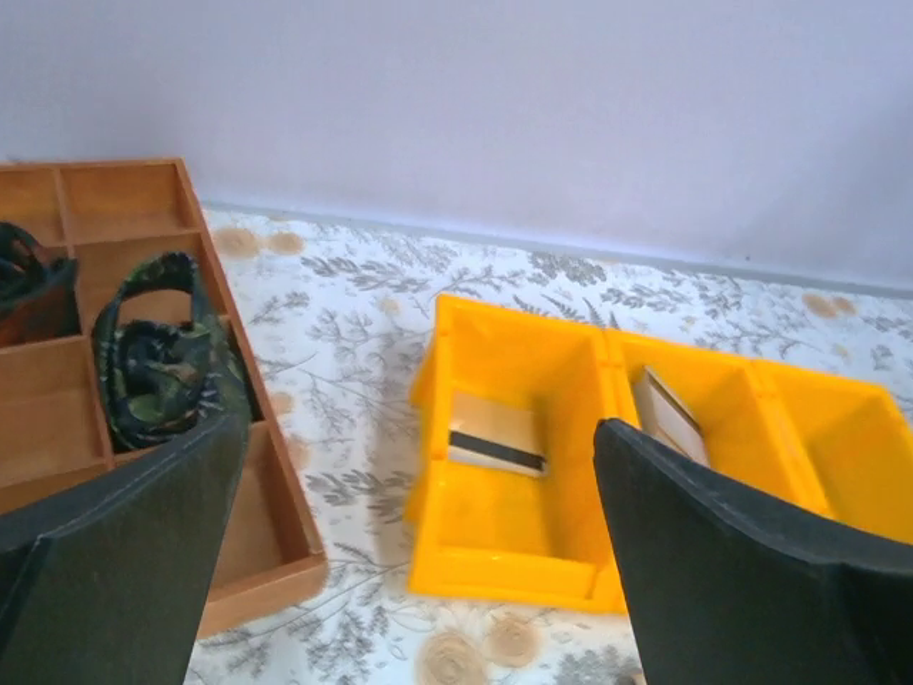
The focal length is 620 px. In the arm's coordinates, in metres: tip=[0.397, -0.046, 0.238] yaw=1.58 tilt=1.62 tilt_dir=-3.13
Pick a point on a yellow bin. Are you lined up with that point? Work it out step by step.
Yellow bin: pixel (511, 527)
Going straight down, the gripper lands at: (315, 680)
Error right in the picture ≈ 0.114 m
Error up in the picture ≈ 0.096 m
Picture right, in the arm's axes = (cos(yaw), sin(yaw)) = (cos(1.58), sin(1.58)) = (-0.009, 1.000)
Picture up, in the arm's axes = (-sin(yaw), cos(yaw)) = (-1.000, -0.009)
Move = error right × picture right + error up × picture up = 0.114 × (-0.009, 1.000) + 0.096 × (-1.000, -0.009) = (-0.097, 0.113) m
Goal = tip + move = (0.397, -0.046) + (-0.097, 0.113) = (0.300, 0.067) m
Length of the move = √((-0.097)² + 0.113²) = 0.149 m
Lined up (within 0.02 m)? 0.149 ≥ 0.02, so no
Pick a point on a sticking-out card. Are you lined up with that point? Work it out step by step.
Sticking-out card: pixel (494, 428)
Going straight down, the gripper lands at: (315, 680)
Error right in the picture ≈ 0.106 m
Error up in the picture ≈ 0.168 m
Picture right, in the arm's axes = (cos(yaw), sin(yaw)) = (cos(1.58), sin(1.58)) = (-0.009, 1.000)
Picture up, in the arm's axes = (-sin(yaw), cos(yaw)) = (-1.000, -0.009)
Move = error right × picture right + error up × picture up = 0.106 × (-0.009, 1.000) + 0.168 × (-1.000, -0.009) = (-0.169, 0.104) m
Goal = tip + move = (0.397, -0.046) + (-0.169, 0.104) = (0.228, 0.058) m
Length of the move = √((-0.169)² + 0.104²) = 0.198 m
Lined up (within 0.02 m)? 0.198 ≥ 0.02, so no
